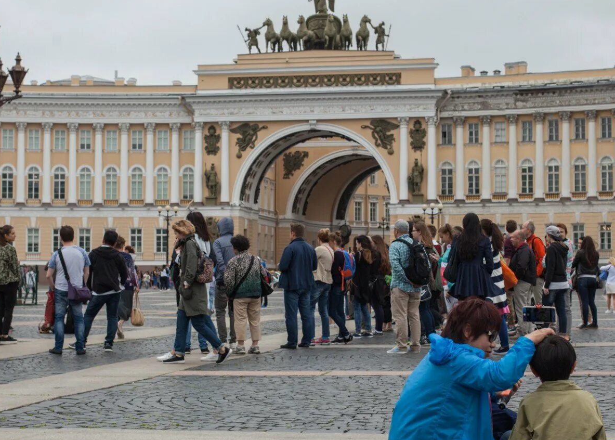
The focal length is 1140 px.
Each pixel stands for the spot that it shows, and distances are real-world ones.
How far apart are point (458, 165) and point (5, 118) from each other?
2821 centimetres

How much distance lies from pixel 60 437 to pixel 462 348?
141 inches

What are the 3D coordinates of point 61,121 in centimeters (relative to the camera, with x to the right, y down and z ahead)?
(-1538, -613, 7178)

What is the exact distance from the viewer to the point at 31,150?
237ft

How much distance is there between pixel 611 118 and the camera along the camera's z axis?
6630 cm

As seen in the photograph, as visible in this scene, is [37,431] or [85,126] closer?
[37,431]

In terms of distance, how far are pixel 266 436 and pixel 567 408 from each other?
9.61 feet

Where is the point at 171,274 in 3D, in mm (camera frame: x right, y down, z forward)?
(-1845, 743, 15486)

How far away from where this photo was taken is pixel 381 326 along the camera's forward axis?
2153 centimetres

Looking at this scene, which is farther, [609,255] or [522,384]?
[609,255]

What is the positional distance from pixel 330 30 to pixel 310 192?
45.6 feet

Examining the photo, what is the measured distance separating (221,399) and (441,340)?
16.0 ft

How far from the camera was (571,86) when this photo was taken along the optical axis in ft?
217

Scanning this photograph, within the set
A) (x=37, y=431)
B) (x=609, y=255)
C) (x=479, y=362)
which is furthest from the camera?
(x=609, y=255)

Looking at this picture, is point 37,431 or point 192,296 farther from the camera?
point 192,296

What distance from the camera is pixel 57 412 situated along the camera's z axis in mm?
9949

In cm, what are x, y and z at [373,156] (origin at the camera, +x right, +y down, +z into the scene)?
(403, -389, 6960)

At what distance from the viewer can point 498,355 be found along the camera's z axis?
49.2 feet

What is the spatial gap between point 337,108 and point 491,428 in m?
62.6

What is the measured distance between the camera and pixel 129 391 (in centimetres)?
1148

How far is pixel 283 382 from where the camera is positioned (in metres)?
12.4

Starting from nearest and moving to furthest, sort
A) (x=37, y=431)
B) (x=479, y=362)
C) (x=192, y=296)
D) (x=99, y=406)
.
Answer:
(x=479, y=362) → (x=37, y=431) → (x=99, y=406) → (x=192, y=296)

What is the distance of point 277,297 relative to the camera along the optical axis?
1875 inches
